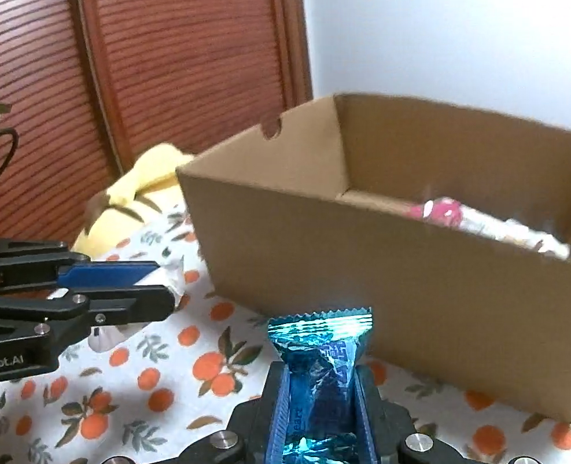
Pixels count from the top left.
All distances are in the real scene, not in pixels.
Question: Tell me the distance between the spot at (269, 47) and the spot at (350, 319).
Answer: about 121.4 cm

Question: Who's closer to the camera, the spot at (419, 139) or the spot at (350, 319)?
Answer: the spot at (350, 319)

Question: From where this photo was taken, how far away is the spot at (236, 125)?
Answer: about 110.8 cm

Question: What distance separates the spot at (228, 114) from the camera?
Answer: about 106.7 cm

